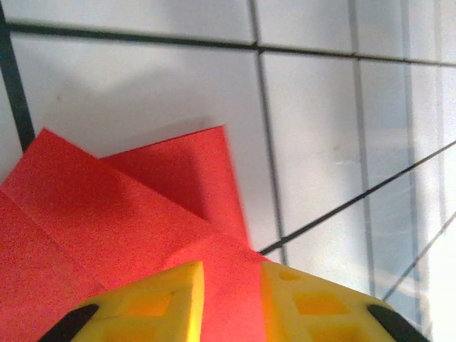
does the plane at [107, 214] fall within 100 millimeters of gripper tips yes
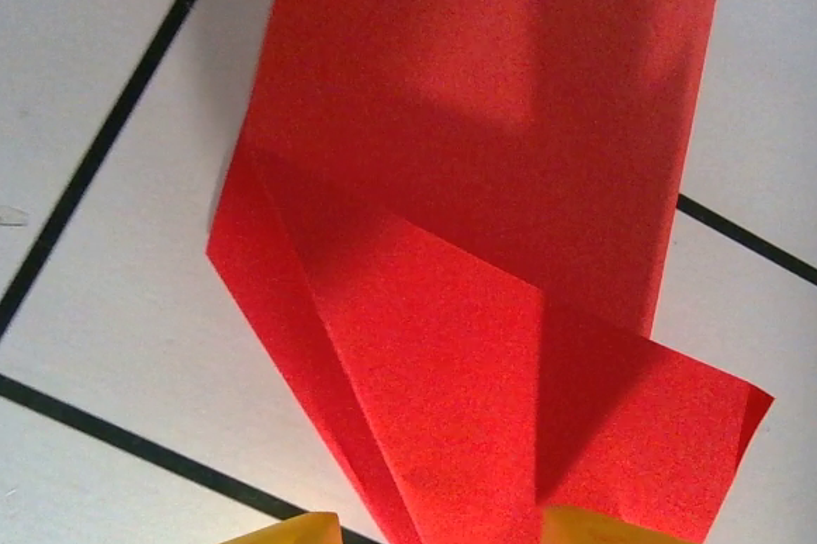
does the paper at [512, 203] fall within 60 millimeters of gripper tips no
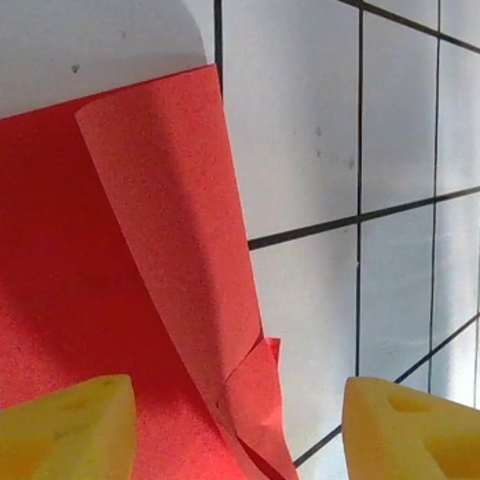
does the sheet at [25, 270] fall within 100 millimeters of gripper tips yes
